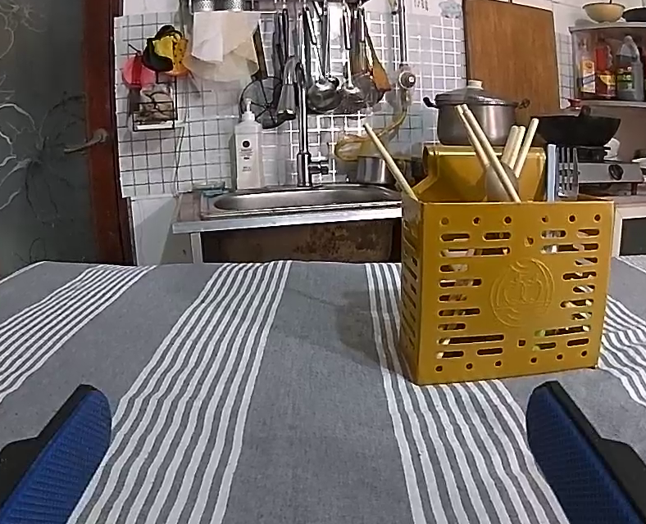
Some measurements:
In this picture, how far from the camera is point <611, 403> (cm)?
29
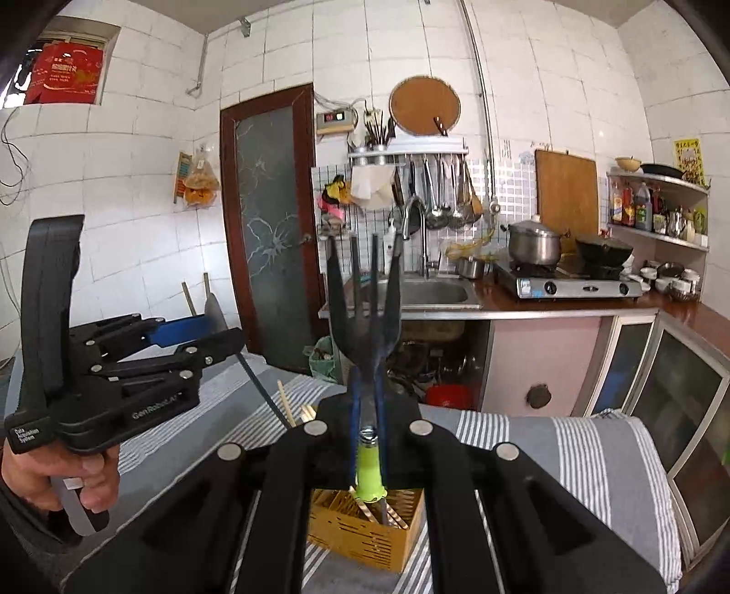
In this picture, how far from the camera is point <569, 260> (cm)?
114
